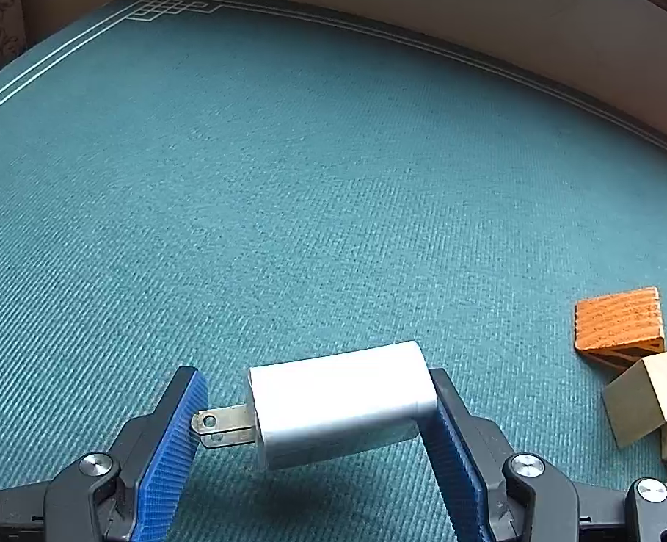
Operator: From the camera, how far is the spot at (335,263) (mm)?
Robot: The depth is 182 mm.
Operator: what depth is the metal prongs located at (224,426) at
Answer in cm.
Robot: Its depth is about 10 cm.
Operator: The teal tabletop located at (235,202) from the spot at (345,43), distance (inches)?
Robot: ~8 in
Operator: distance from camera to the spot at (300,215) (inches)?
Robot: Depth: 8 in.
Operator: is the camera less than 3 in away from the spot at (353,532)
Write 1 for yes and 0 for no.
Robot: 0
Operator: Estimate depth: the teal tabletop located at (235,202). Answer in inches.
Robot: 8 in, roughly.
